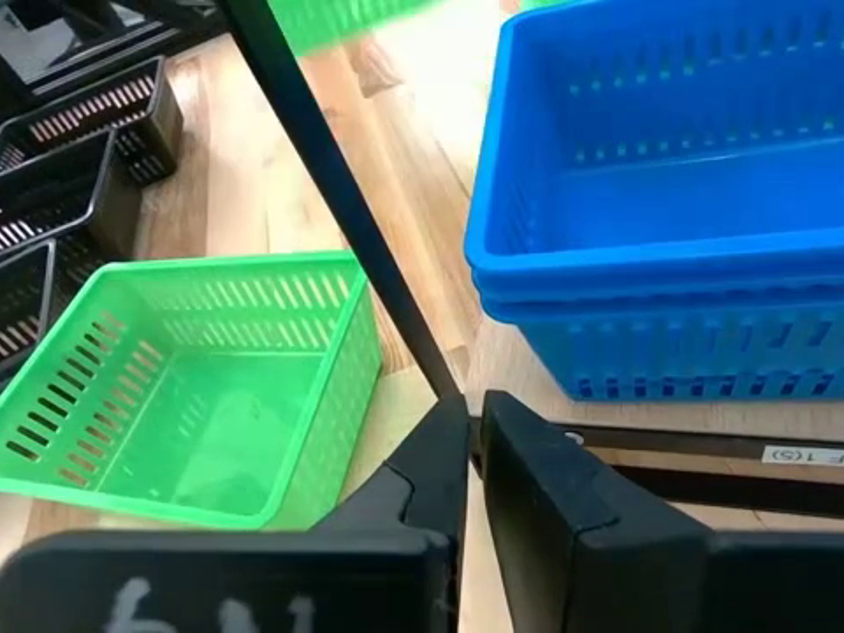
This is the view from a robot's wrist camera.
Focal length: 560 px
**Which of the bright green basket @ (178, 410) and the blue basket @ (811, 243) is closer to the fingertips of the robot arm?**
the blue basket

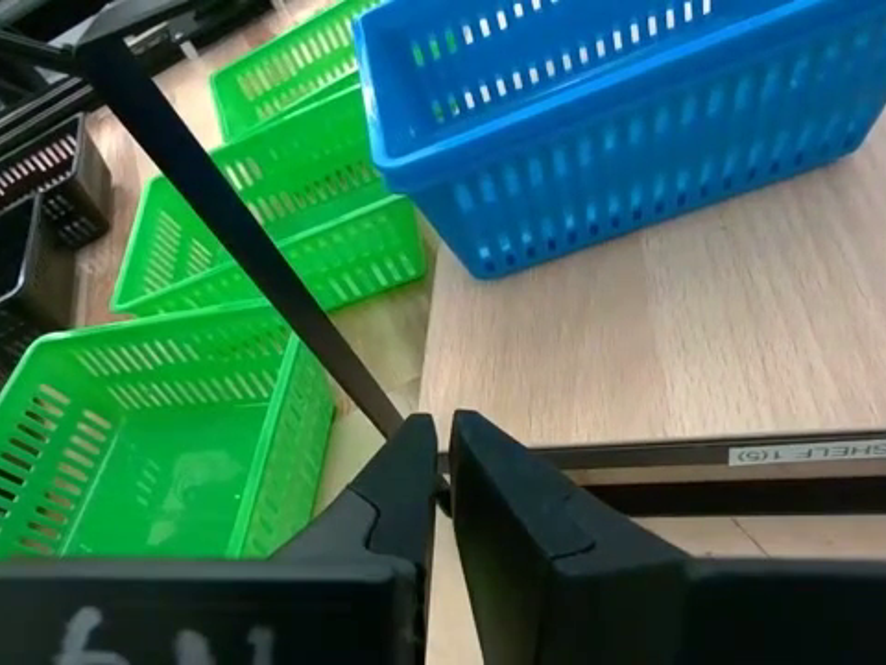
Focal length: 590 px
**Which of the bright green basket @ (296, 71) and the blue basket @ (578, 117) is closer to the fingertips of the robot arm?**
the blue basket

